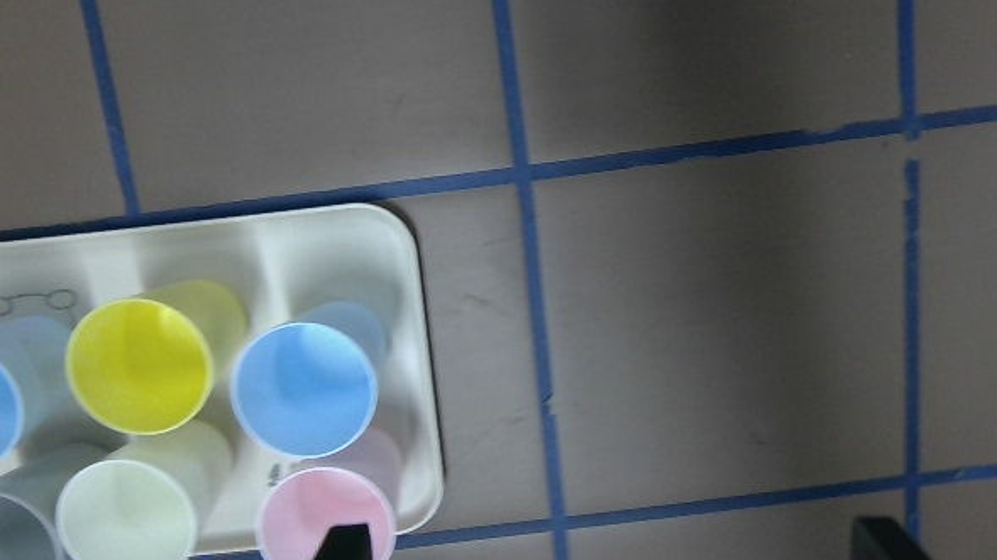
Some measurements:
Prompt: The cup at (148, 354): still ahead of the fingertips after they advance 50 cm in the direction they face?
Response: no

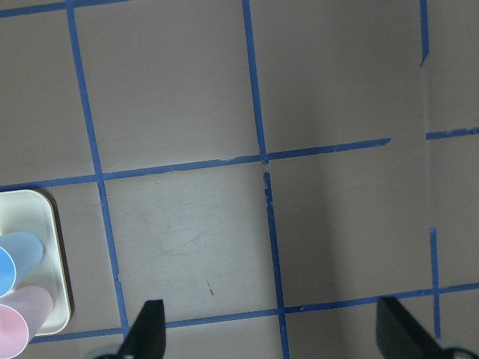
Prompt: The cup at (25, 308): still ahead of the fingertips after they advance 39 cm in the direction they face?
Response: no

